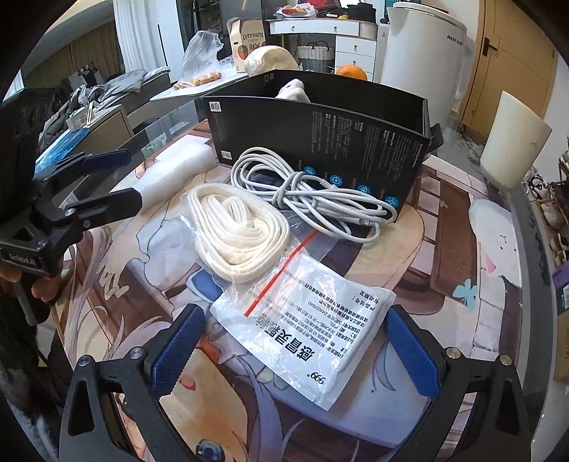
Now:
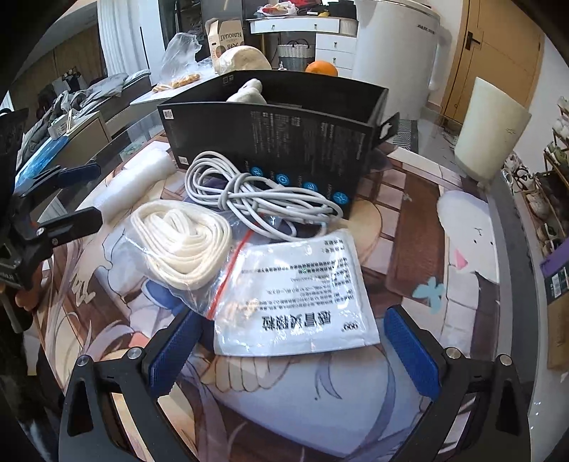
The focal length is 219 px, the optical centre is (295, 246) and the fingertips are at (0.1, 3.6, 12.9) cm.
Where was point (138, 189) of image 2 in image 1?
[177, 181]
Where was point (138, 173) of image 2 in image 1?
[177, 164]
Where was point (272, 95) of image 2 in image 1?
[314, 96]
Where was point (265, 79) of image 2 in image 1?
[305, 80]
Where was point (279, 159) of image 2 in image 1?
[335, 160]
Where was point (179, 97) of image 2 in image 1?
[224, 91]
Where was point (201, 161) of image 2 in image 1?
[249, 156]
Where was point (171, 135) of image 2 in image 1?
[216, 128]
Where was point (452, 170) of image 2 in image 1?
[479, 179]
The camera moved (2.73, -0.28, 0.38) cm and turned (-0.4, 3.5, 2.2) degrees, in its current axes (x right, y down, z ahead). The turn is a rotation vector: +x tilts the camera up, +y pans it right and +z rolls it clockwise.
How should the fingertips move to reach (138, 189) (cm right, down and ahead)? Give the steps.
Same point in image 1: (177, 181)
Lens distortion: too large to triangulate
Estimated depth ≈ 16.2 cm
Right of the camera ≈ -14.7 cm
Down from the camera ≈ -5.4 cm
From the fingertips = (right, down, depth) − fingertips = (-14.7, -5.4, 16.2) − (0.1, 3.6, 12.9) = (-14.8, -9.0, 3.3) cm
Between the fingers? no
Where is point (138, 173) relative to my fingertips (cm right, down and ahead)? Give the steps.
Same point in image 1: (177, 164)
Lens distortion: too large to triangulate
Estimated depth ≈ 15.9 cm
Right of the camera ≈ -14.9 cm
Down from the camera ≈ -6.9 cm
From the fingertips = (right, down, depth) − fingertips = (-14.9, -6.9, 15.9) − (0.1, 3.6, 12.9) = (-15.0, -10.5, 3.0) cm
Between the fingers? no
